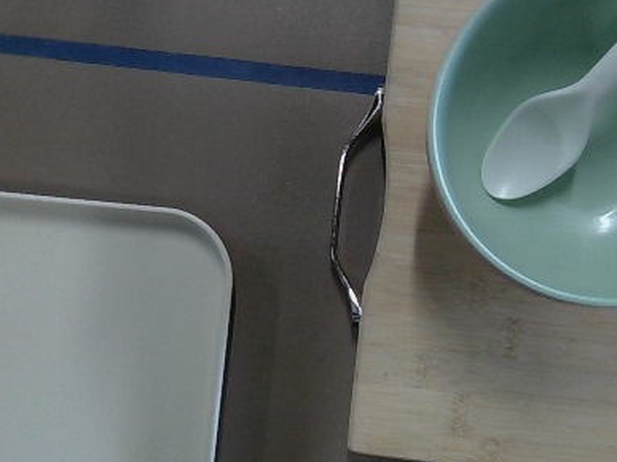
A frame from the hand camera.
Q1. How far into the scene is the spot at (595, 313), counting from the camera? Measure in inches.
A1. 13.3 inches.

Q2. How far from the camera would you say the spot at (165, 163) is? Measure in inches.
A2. 14.9 inches.

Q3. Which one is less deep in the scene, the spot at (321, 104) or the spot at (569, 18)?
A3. The spot at (569, 18).

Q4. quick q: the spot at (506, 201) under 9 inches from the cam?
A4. No.

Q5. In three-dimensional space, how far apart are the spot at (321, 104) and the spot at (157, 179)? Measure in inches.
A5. 3.5 inches.

